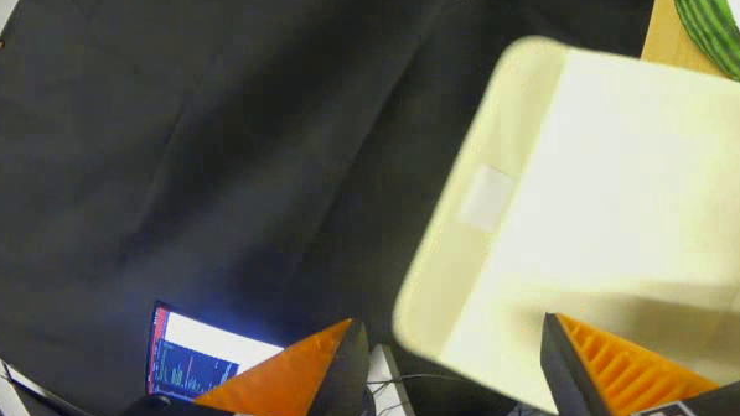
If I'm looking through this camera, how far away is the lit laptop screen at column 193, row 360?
0.695 m.

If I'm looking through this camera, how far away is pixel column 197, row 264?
0.846 m.

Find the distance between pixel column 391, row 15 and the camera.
0.803 m.

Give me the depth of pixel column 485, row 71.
0.847 m.

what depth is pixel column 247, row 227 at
0.848 m.

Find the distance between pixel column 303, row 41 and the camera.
0.795 m.

